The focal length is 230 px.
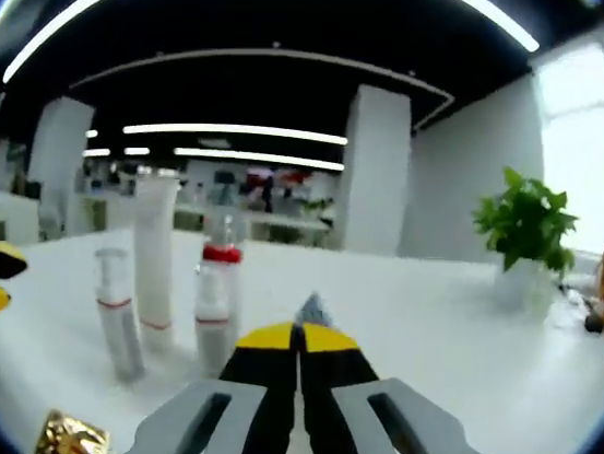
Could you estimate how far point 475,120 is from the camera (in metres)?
1.93

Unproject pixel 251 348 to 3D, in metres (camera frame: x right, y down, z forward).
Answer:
(-0.020, 0.050, 0.084)

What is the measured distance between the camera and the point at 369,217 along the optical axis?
264.3cm

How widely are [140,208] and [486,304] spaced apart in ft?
2.33

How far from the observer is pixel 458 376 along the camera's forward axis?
19.5 centimetres

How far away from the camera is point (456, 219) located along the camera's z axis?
2311 mm

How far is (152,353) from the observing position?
192 mm

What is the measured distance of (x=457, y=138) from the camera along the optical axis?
2.32 meters

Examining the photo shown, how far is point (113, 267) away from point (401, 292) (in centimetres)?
57.3

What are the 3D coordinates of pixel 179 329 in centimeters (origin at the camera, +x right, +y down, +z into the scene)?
(-16.2, 13.8, 25.7)

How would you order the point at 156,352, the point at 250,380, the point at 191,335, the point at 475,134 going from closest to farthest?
the point at 250,380 → the point at 156,352 → the point at 191,335 → the point at 475,134

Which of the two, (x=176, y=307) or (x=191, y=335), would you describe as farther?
(x=176, y=307)

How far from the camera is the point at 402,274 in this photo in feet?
2.32

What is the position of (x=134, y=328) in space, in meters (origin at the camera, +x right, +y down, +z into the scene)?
(-0.152, 0.094, 0.156)

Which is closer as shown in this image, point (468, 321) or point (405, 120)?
point (468, 321)

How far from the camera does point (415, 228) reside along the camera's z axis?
3228 mm

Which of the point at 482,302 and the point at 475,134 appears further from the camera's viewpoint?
the point at 475,134

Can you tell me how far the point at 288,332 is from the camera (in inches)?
3.96

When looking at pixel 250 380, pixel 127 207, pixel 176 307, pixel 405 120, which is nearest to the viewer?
pixel 250 380

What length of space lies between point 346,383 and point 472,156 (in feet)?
9.46

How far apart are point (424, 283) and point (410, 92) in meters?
3.00

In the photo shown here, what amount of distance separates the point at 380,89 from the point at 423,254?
2306 millimetres

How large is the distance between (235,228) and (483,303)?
24.06 inches
